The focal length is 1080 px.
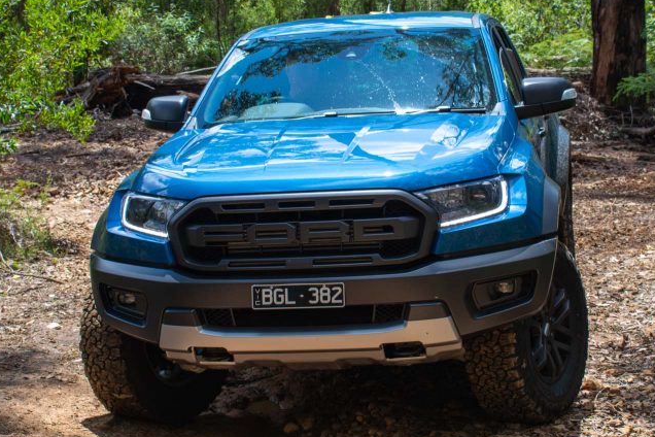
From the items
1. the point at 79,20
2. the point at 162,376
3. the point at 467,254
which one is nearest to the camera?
the point at 467,254

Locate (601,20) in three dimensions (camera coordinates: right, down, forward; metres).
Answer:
(3.73, -2.70, 14.50)

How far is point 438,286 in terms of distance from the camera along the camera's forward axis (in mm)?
4452

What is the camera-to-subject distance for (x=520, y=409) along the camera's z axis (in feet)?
16.2

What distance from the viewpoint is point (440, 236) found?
14.8 ft

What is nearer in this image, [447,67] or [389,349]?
[389,349]

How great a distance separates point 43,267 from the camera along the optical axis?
8.73 m

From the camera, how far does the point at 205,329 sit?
4.68 metres

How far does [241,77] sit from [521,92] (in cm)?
158

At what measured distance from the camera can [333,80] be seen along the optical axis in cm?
587

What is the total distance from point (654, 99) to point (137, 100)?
7353 millimetres

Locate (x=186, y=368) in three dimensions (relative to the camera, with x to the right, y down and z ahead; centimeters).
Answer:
(-64, 68, 500)

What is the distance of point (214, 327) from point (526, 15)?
18.9 meters

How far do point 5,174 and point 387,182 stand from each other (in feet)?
28.6

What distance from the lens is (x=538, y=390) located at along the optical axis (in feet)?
16.1

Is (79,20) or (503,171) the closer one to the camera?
(503,171)

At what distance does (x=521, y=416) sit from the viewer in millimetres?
4996

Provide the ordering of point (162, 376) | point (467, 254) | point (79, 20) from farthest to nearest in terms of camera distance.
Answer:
1. point (79, 20)
2. point (162, 376)
3. point (467, 254)

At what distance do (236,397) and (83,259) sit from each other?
3.21 meters

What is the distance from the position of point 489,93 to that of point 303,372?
2.09 metres

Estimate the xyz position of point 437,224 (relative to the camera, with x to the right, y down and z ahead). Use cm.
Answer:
(46, 2, 452)

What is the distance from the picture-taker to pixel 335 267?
14.9 ft
